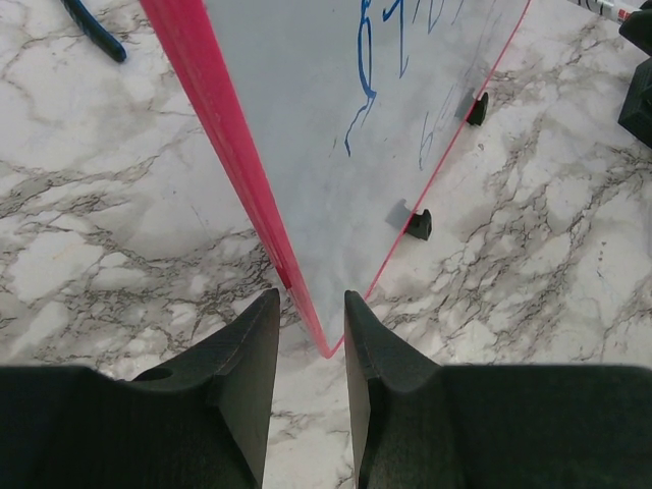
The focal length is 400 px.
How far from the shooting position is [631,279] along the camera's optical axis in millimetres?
412

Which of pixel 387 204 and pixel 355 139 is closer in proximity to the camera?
pixel 355 139

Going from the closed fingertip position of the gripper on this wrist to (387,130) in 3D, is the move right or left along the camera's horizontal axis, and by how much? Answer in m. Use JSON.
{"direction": "right", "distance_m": 0.030}

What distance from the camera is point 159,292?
0.286 meters

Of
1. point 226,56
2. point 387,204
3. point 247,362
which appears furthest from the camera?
point 387,204

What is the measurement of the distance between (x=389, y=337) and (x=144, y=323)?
23.3 centimetres

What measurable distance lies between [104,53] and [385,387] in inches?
14.18

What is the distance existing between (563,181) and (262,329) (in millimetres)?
418

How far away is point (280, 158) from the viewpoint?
92 millimetres

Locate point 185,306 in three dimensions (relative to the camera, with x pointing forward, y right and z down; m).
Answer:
(0.289, -0.104, 0.041)

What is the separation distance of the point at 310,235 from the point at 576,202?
38.8cm

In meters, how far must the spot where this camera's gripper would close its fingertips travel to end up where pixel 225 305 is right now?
0.165

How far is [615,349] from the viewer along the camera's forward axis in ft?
1.268

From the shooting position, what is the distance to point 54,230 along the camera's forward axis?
0.277 meters

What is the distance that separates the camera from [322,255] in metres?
0.159

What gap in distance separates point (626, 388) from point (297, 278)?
0.388 feet

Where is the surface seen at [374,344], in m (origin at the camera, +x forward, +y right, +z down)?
(0.093, 0.011, 0.022)

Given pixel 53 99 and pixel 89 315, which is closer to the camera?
pixel 89 315

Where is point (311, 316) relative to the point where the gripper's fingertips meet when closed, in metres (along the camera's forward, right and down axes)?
(0.044, -0.002, 0.013)

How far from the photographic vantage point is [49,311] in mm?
266

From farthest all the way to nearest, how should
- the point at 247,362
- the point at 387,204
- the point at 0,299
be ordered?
1. the point at 0,299
2. the point at 387,204
3. the point at 247,362

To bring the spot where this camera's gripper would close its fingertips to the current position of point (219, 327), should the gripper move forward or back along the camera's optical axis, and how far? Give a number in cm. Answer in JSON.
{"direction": "forward", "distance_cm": 14.3}

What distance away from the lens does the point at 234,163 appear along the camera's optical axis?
0.079m

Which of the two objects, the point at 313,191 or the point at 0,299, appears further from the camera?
the point at 0,299

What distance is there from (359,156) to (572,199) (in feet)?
1.195

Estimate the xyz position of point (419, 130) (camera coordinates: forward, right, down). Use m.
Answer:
(0.217, 0.049, -0.064)

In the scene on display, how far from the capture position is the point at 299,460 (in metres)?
0.287
